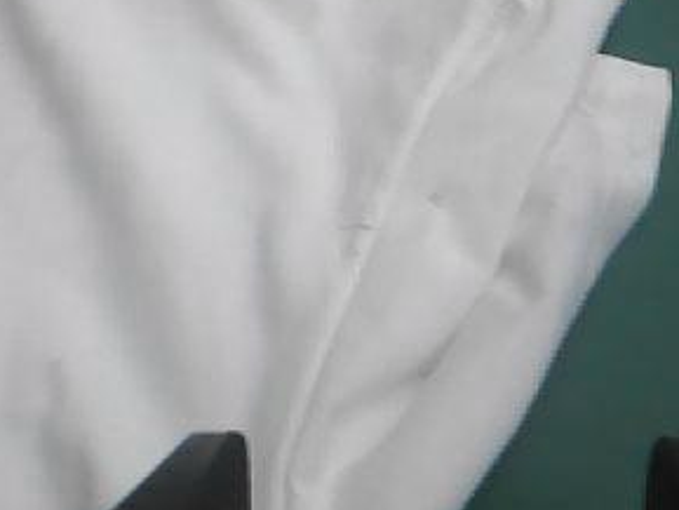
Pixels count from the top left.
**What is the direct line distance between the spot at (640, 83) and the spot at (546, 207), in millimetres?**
roughly 49 mm

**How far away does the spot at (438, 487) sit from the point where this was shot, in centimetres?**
roughly 31.9 cm

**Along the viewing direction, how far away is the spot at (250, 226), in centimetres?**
roughly 33.8 cm

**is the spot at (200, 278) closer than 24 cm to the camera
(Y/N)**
N

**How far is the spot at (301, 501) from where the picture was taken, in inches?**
roughly 12.7 in

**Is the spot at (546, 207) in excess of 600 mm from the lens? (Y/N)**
N

